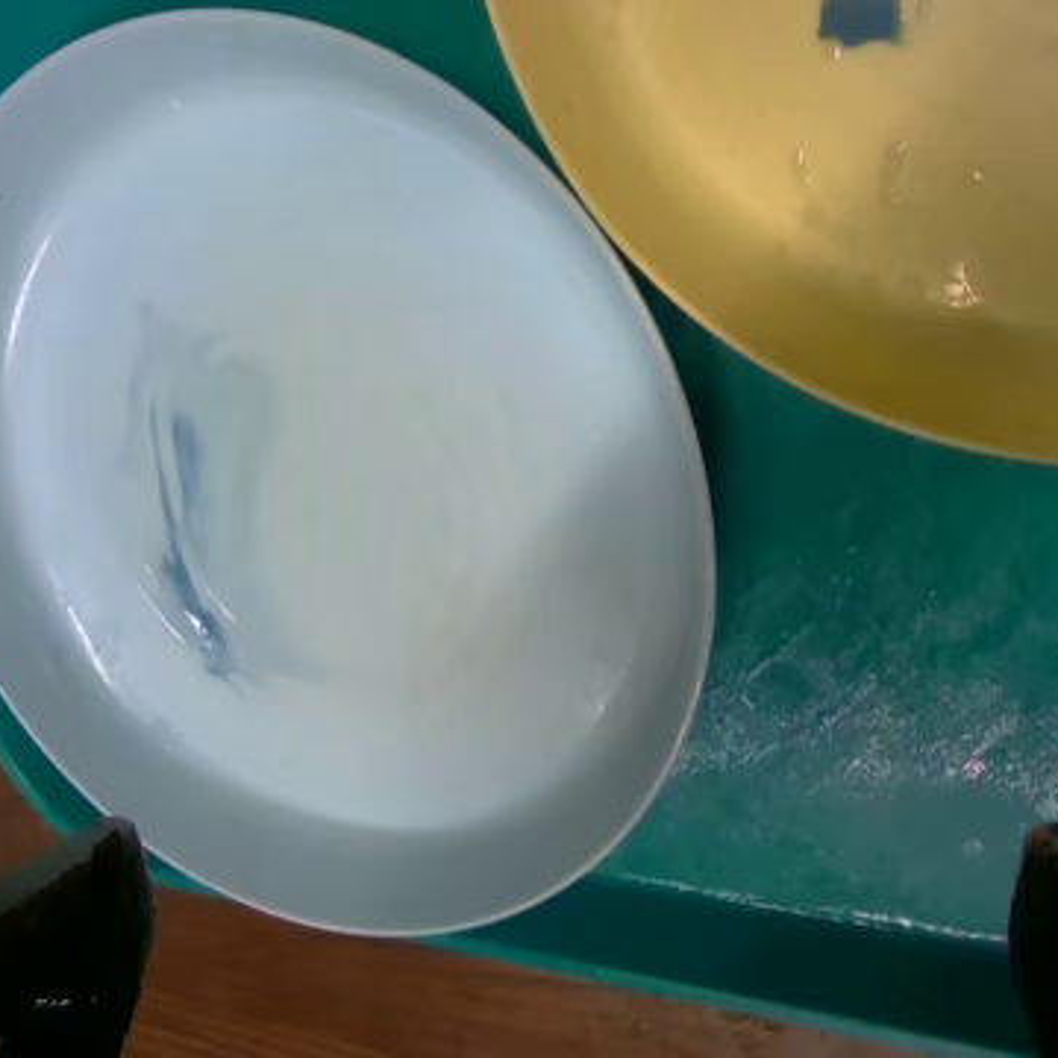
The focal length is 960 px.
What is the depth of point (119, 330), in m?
0.21
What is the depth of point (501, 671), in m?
0.20
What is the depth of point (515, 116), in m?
0.17
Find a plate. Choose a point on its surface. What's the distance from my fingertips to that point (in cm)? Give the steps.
Where the fingertips would meet: at (574, 875), depth ≈ 9.5 cm
Plate: at (307, 465), depth ≈ 20.0 cm
Ahead = object depth − fingertip depth = 20.0 − 9.5 = 10.5 cm
Right of the fingertips ≈ -5.6 cm
Down from the fingertips ≈ -4.7 cm
Distance = √(ahead² + right² + down²) = √(10.5² + (-5.6)² + (-4.7)²) = 12.8 cm
